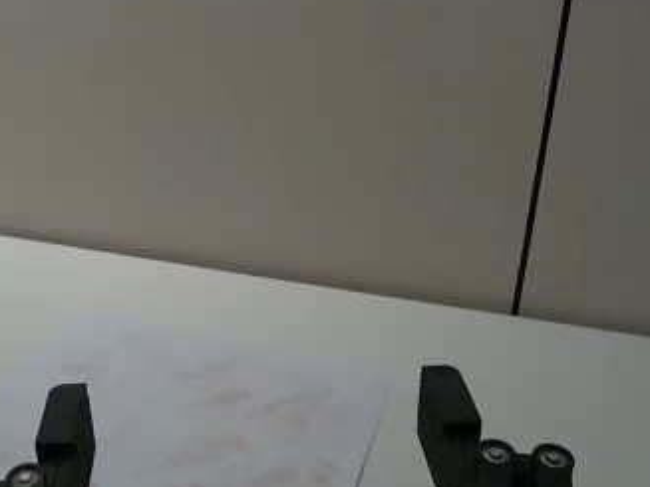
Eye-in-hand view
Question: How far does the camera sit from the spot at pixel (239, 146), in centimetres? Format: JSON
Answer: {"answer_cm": 53.7}

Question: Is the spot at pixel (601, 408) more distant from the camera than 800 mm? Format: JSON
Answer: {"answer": false}

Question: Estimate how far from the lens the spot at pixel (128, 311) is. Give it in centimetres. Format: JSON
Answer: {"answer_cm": 51.4}

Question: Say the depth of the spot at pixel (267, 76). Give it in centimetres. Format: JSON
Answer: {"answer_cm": 51.2}

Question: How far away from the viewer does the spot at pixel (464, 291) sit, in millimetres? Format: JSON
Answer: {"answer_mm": 556}

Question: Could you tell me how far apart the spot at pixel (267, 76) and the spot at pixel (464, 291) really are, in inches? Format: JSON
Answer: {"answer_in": 7.8}

